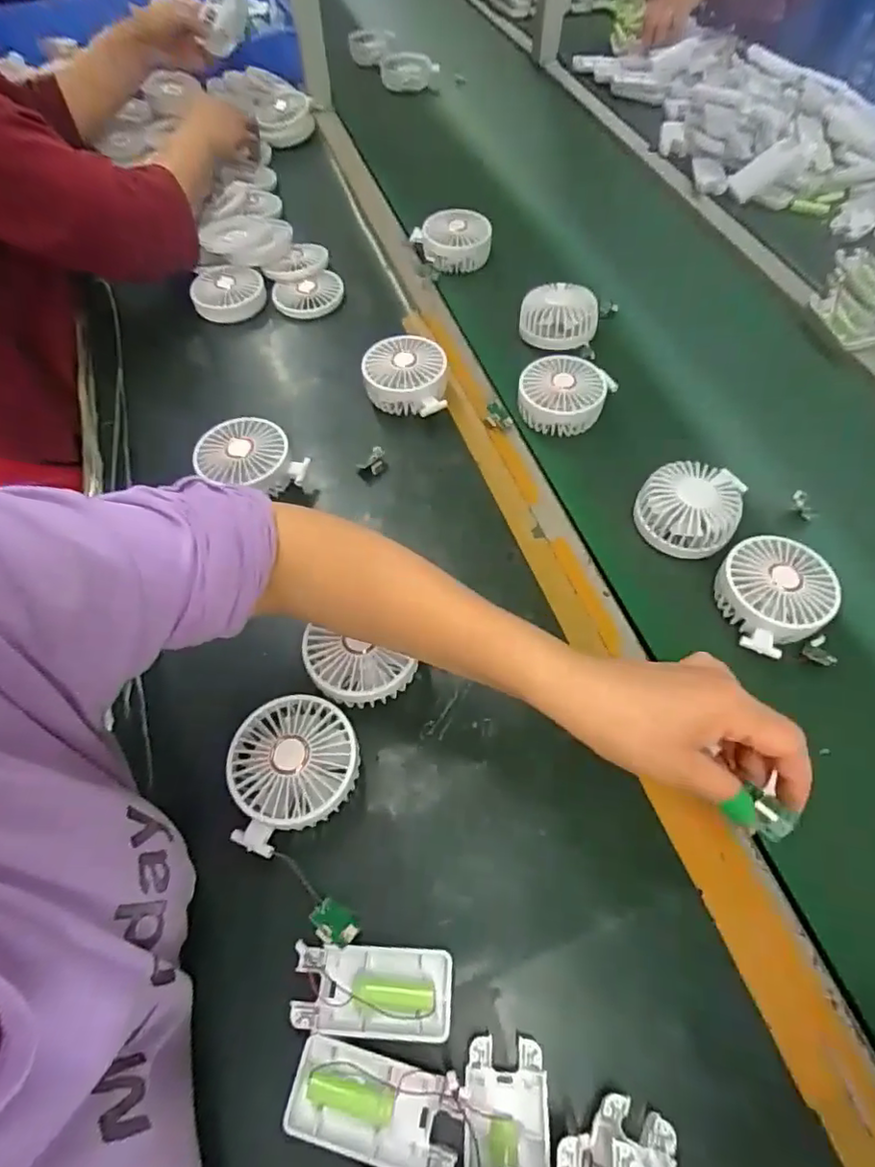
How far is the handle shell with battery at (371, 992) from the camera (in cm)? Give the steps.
Edges: (290, 1003), (450, 1012)
Physical size ≈ 9.9 cm
Apparent size = √((450 − 290)² + (1012 − 1003)²) = 160 px
Focal length ≈ 600 px
Depth = focal length × physical size ÷ apparent size = 600 × 9.9 ÷ 160 = 37.1 cm
